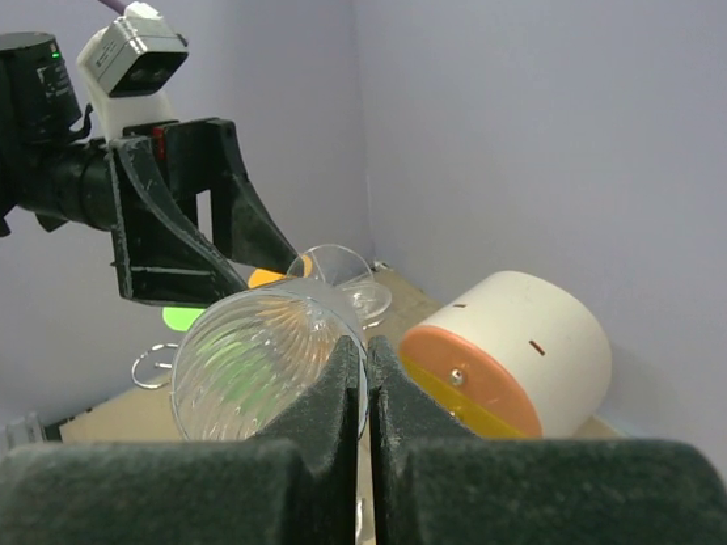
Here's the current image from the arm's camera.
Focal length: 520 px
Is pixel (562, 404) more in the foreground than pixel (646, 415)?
yes

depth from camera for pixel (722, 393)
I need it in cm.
62.3 cm

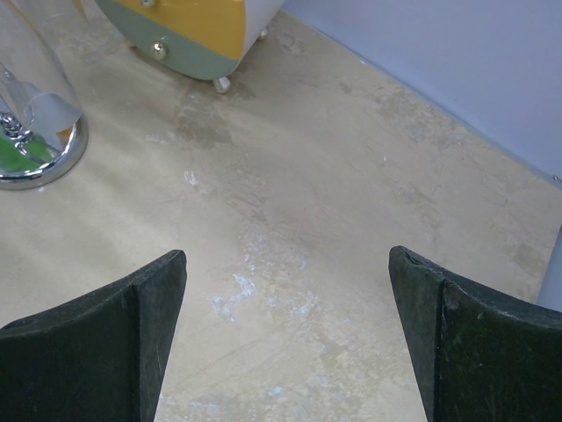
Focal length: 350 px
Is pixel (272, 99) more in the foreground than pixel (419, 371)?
no

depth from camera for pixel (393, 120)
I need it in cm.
55.2 cm

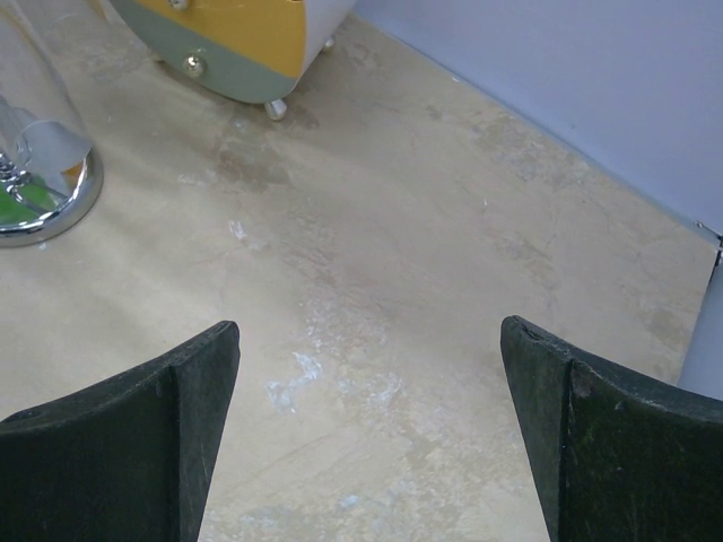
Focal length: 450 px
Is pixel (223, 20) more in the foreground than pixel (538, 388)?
no

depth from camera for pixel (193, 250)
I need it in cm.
44.8 cm

